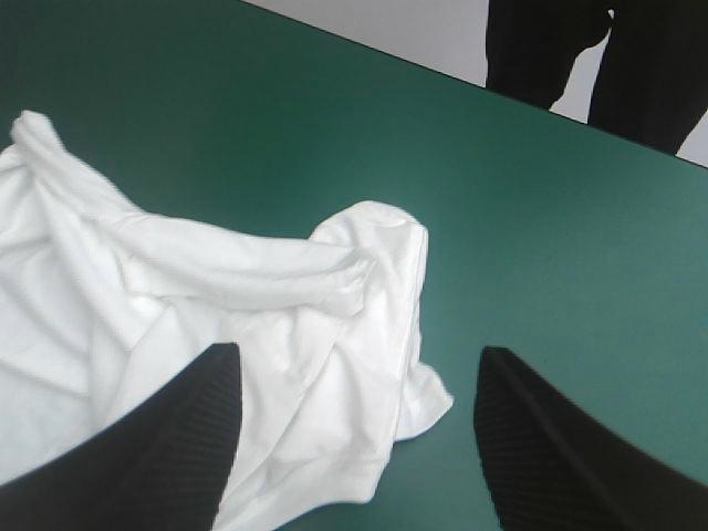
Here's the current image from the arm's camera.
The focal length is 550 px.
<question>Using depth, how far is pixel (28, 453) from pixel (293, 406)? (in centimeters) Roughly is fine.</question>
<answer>17</answer>
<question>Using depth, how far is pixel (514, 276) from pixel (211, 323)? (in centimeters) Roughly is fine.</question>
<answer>23</answer>
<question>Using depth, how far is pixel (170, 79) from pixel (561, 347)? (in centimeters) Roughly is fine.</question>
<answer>40</answer>
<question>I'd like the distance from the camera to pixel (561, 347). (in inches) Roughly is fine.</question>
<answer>16</answer>
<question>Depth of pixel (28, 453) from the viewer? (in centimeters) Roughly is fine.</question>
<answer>36</answer>
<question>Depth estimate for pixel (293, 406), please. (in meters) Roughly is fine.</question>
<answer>0.37</answer>
